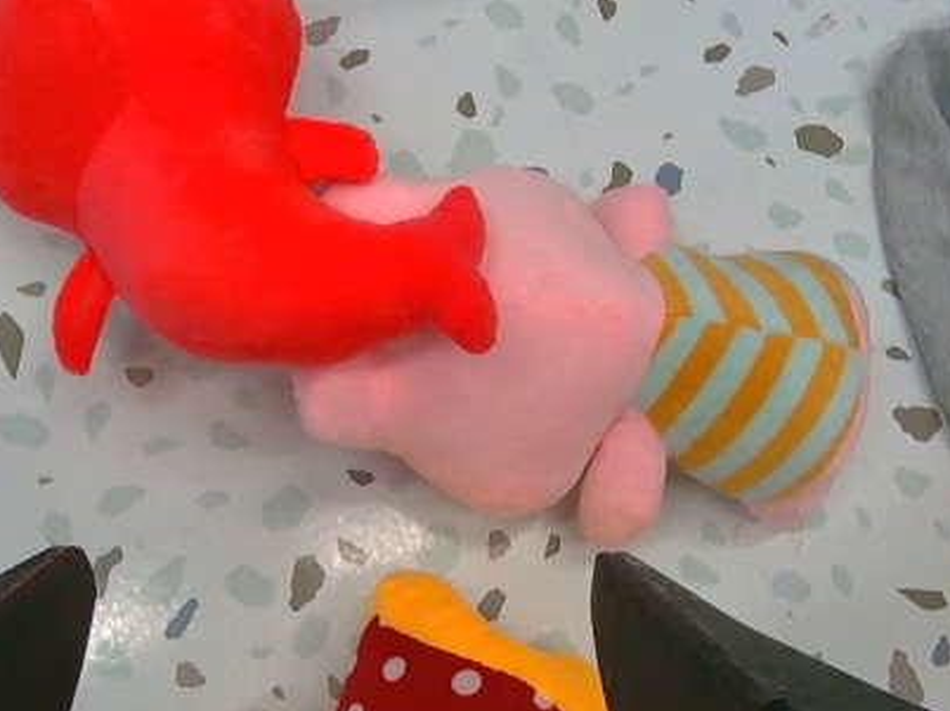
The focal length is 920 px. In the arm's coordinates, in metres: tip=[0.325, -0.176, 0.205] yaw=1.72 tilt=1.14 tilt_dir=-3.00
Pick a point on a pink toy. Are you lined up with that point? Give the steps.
Pink toy: at (646, 353)
Where the gripper would land, going straight down: (348, 644)
Error right in the image ≈ 0.093 m
Error up in the image ≈ 0.084 m
Image right, in the arm's axes = (cos(yaw), sin(yaw)) = (cos(1.72), sin(1.72)) = (-0.149, 0.989)
Image up, in the arm's axes = (-sin(yaw), cos(yaw)) = (-0.989, -0.149)
Move = error right * image right + error up * image up = 0.093 * (-0.149, 0.989) + 0.084 * (-0.989, -0.149) = (-0.097, 0.079) m
Goal = tip + move = (0.325, -0.176) + (-0.097, 0.079) = (0.228, -0.097) m
Distance to move = sqrt((-0.097)^2 + 0.079^2) = 0.125 m
Lined up (within 0.02 m)? 0.125 >= 0.02, so no
